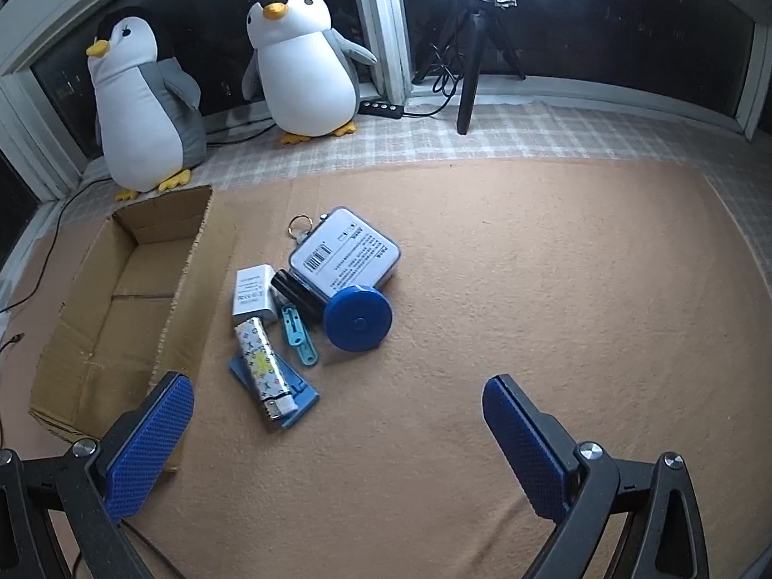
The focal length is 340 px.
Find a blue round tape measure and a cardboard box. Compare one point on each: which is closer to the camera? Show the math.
Blue round tape measure: pixel (358, 312), depth ~ 24.1 cm
Cardboard box: pixel (136, 315), depth ~ 32.4 cm
Compare the depths: 24.1 < 32.4
Answer: blue round tape measure
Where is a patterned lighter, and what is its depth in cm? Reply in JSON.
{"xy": [275, 395], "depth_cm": 23.4}
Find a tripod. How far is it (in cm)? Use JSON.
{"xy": [479, 3], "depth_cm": 28.5}
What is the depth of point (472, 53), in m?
0.329
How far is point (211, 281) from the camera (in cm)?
29.9
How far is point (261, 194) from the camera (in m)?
0.398
